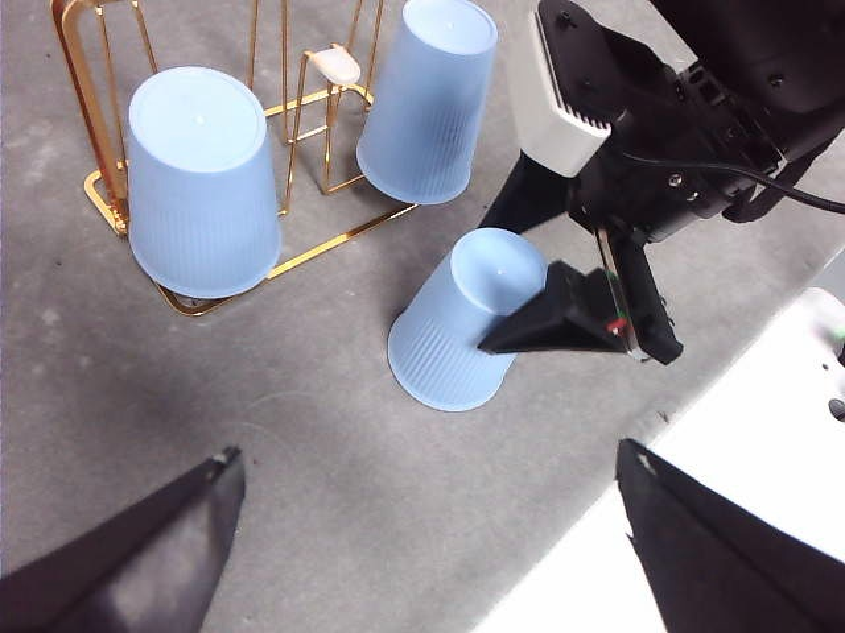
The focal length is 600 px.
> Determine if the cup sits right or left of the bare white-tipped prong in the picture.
right
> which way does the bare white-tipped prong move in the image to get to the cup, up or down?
down
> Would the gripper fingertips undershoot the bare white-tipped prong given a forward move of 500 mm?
no
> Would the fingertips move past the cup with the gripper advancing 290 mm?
yes
